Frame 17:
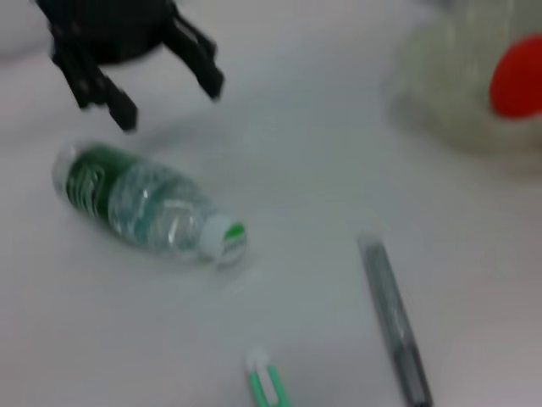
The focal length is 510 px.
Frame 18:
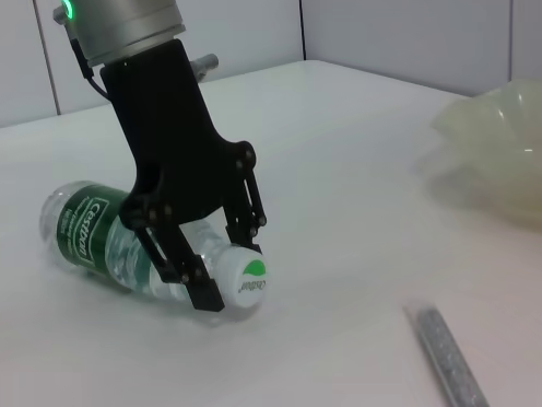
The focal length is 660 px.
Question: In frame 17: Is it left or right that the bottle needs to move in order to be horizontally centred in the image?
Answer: right

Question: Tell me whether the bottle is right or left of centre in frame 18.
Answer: left

